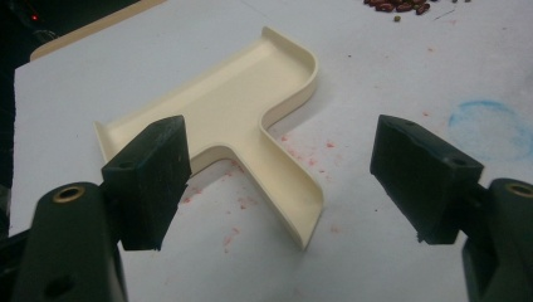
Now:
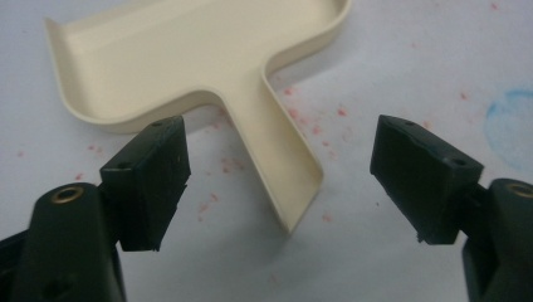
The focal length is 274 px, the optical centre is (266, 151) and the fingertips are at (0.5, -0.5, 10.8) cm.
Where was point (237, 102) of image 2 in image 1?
[245, 150]
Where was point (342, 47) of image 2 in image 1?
[320, 99]
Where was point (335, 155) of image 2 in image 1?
[331, 178]
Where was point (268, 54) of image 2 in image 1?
[263, 111]
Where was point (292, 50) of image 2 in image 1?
[281, 107]
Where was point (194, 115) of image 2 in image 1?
[211, 170]
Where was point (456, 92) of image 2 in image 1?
[419, 112]
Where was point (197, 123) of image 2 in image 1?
[215, 176]
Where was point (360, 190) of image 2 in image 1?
[358, 202]
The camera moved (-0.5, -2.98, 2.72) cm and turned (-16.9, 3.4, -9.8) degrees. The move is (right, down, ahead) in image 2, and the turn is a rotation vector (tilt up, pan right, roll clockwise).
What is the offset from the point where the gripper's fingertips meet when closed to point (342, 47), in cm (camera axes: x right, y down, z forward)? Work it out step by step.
In image 1: (320, 99)
Lens distortion: small
With the camera's turn undone = (320, 99) rotated by (16.9, -3.4, 9.8) degrees = (324, 19)
Shift in y = 19 - 47 = -28 px
Pixels from centre = 19 - 151 = -132 px
Depth = (focal length * move down - pixels from centre * move ahead) / shift = (274 * (-2.98) - (-132) * 2.72) / (-28) = (-816.52 - (-359.04)) / (-28) = -457.48 / (-28) = 16.3 cm
Right of the camera = (x - centre x) * depth / focal length = (342 - 266) * 16.3 / 274 = 4.5 cm
Down from the camera = (y - centre y) * depth / focal length = (47 - 151) * 16.3 / 274 = -6.2 cm
Offset = (right, down, depth) - fingertips = (4.5, -6.2, 16.3) - (0.5, -0.5, 10.8) = (4.0, -5.7, 5.5) cm
Would the fingertips close on that exact spot? no
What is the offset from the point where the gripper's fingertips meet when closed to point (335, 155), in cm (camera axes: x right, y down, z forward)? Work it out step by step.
In image 1: (331, 178)
Lens distortion: small
With the camera's turn undone = (331, 178) rotated by (16.9, -3.4, 9.8) degrees = (316, 106)
Shift in y = 106 - 155 = -49 px
Pixels from centre = 106 - 151 = -45 px
Depth = (focal length * move down - pixels from centre * move ahead) / shift = (274 * (-2.98) - (-45) * 2.72) / (-49) = (-816.52 - (-122.4)) / (-49) = -694.12 / (-49) = 14.2 cm
Right of the camera = (x - centre x) * depth / focal length = (335 - 266) * 14.2 / 274 = 3.6 cm
Down from the camera = (y - centre y) * depth / focal length = (155 - 151) * 14.2 / 274 = 0.2 cm
Offset = (right, down, depth) - fingertips = (3.6, 0.2, 14.2) - (0.5, -0.5, 10.8) = (3.1, 0.7, 3.4) cm
Would the fingertips close on that exact spot? no
